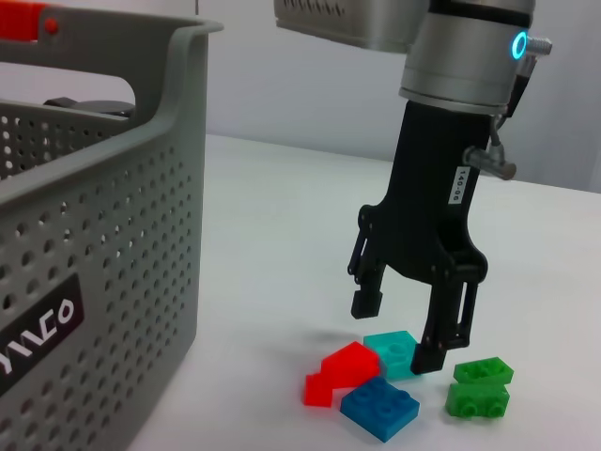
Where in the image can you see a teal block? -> (x=393, y=350)
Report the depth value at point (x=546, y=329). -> 41.5 cm
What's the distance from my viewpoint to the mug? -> I can't tell, because I don't see any mug.
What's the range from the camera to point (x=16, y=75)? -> 85.7 cm
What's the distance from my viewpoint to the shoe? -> I can't spot any shoe.
